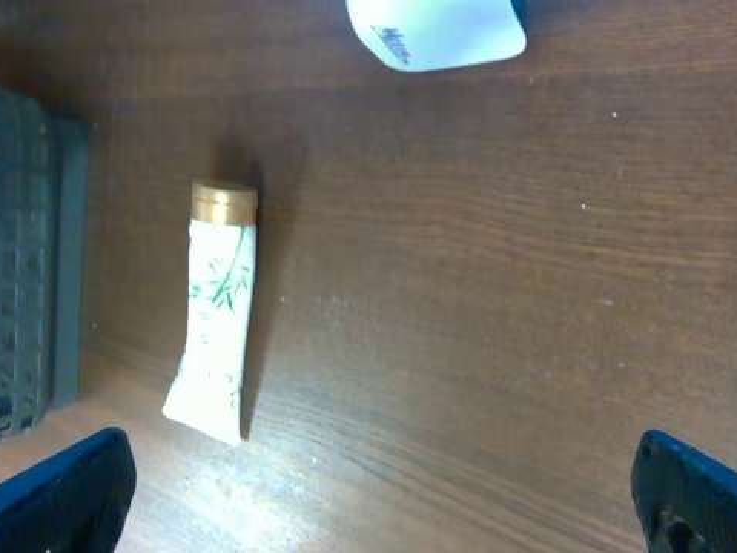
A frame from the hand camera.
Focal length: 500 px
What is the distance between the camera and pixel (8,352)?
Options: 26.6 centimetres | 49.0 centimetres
49.0 centimetres
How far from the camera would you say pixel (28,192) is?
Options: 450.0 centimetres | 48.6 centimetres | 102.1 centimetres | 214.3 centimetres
48.6 centimetres
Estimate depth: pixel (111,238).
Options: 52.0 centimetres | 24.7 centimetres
52.0 centimetres
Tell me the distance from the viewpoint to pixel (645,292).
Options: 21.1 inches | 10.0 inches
10.0 inches
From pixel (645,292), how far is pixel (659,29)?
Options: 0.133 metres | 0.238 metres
0.133 metres
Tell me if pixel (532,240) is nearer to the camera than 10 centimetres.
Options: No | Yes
No
